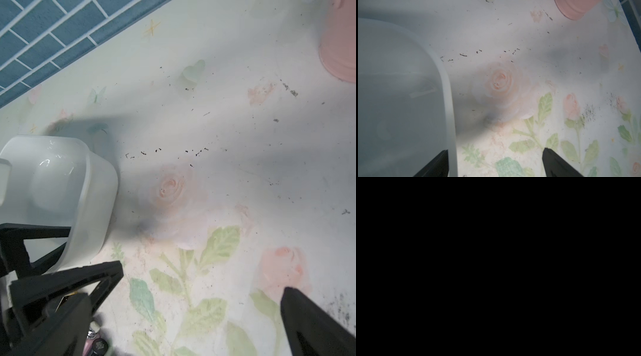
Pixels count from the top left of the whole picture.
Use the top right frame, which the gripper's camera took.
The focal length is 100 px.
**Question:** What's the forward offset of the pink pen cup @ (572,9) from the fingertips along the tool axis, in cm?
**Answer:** 18.8

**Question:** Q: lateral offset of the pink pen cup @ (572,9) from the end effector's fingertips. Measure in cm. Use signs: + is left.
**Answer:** -15.3

